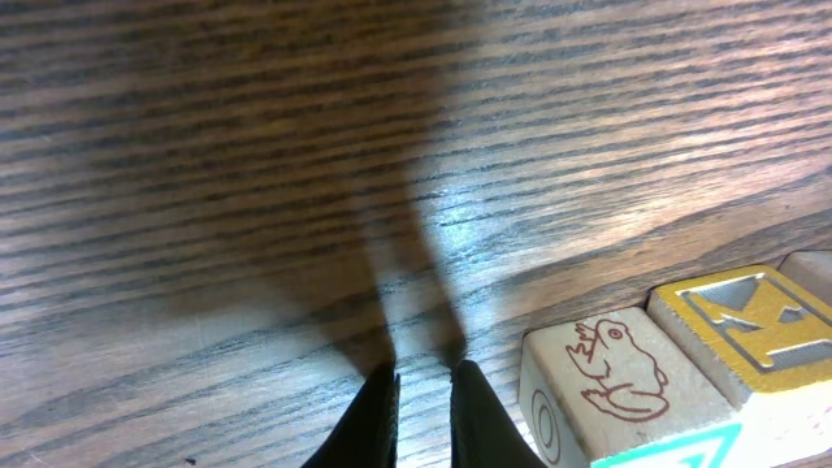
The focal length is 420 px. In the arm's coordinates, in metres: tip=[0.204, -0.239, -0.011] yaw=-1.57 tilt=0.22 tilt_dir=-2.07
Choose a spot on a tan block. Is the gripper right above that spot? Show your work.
Tan block: at (807, 265)
Spot straight below the gripper: (411, 375)
Error right in the image ≈ 0.092 m
Error up in the image ≈ 0.022 m
Image right, in the arm's axes = (cos(yaw), sin(yaw)) = (cos(-1.57), sin(-1.57)) = (0.001, -1.000)
Image up, in the arm's axes = (-sin(yaw), cos(yaw)) = (1.000, 0.001)
Move = error right × image right + error up × image up = 0.092 × (0.001, -1.000) + 0.022 × (1.000, 0.001) = (0.022, -0.092) m
Target = tip + move = (0.204, -0.239) + (0.022, -0.092) = (0.226, -0.331) m
Length of the move = √(0.022² + (-0.092)²) = 0.095 m
Lined up (within 0.02 m)? 0.095 ≥ 0.02, so no
